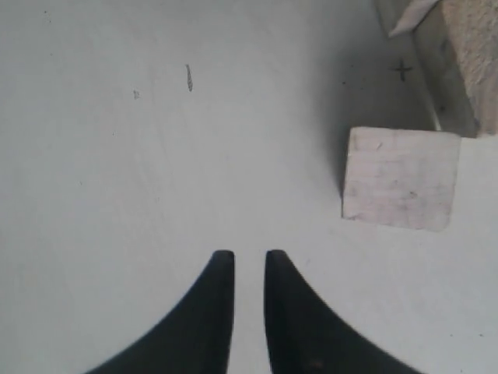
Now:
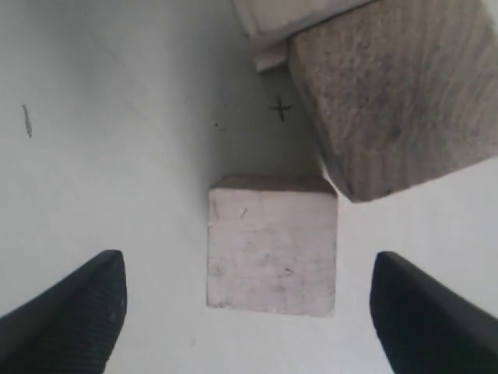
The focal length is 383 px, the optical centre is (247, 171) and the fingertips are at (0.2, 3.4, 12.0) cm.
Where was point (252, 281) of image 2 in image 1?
[381, 201]
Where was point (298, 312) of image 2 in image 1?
[417, 227]
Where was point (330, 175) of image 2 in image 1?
[445, 126]
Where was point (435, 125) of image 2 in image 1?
out of view
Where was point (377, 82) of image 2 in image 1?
out of view
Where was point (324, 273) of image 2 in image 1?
[444, 196]
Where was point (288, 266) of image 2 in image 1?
[413, 190]
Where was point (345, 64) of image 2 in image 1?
[483, 24]
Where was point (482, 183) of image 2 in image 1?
out of view
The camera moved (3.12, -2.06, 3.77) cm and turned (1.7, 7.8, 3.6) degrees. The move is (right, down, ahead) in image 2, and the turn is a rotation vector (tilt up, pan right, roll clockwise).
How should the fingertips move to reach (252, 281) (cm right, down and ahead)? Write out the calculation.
Match in image 1: (381, 201)
Lens distortion: small
Corrected for the turn = (381, 201) rotated by (-1.7, -7.8, -3.6) degrees = (327, 205)
Parallax in y = 205 - 281 = -76 px
Pixels from centre = 205 - 171 = 34 px
Depth = (focal length * move down - pixels from centre * move ahead) / parallax = (383 * (-2.06) - 34 * 3.77) / (-76) = (-788.98 - 128.18) / (-76) = -917.16 / (-76) = 12.1 cm
Right of the camera = (x - centre x) * depth / focal length = (252 - 247) * 12.1 / 383 = 0.2 cm
Down from the camera = (y - centre y) * depth / focal length = (281 - 171) * 12.1 / 383 = 3.5 cm
Offset = (right, down, depth) - fingertips = (0.2, 3.5, 12.1) - (0.2, 3.4, 12.0) = (0.0, 0.1, 0.1) cm
If I closed now, would that point be between the fingertips? yes
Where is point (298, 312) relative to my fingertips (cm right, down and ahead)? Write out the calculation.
Match in image 1: (417, 227)
Lens distortion: small
Corrected for the turn = (417, 227) rotated by (-1.7, -7.8, -3.6) degrees = (362, 227)
Parallax in y = 227 - 312 = -85 px
Pixels from centre = 227 - 171 = 56 px
Depth = (focal length * move down - pixels from centre * move ahead) / parallax = (383 * (-2.06) - 56 * 3.77) / (-85) = (-788.98 - 211.12) / (-85) = -1000.1 / (-85) = 11.8 cm
Right of the camera = (x - centre x) * depth / focal length = (298 - 247) * 11.8 / 383 = 1.6 cm
Down from the camera = (y - centre y) * depth / focal length = (312 - 171) * 11.8 / 383 = 4.3 cm
Offset = (right, down, depth) - fingertips = (1.6, 4.3, 11.8) - (0.2, 3.4, 12.0) = (1.4, 0.9, -0.2) cm
If I closed now, would that point be between the fingertips? yes
